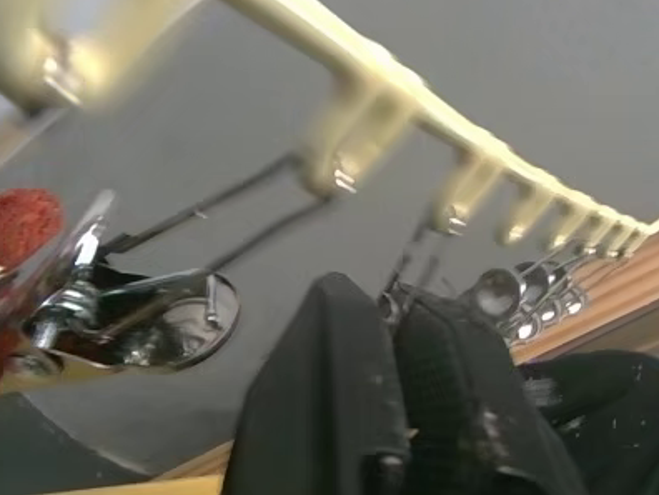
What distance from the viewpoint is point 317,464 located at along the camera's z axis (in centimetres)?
6.5

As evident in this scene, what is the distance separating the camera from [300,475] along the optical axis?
0.212 ft

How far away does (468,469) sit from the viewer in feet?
0.222

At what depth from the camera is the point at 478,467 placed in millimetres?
67

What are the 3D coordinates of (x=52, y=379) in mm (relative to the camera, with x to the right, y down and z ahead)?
(-52, 25, 120)

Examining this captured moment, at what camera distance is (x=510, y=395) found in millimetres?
75

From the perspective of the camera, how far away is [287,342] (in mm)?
81

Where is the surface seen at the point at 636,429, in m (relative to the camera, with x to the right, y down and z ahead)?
(0.413, 0.244, 0.871)

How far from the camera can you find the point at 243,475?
68 millimetres

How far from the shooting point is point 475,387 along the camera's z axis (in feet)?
0.244

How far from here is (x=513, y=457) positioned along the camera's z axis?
67mm

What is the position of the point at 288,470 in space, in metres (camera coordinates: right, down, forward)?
(-0.004, 0.023, 0.066)
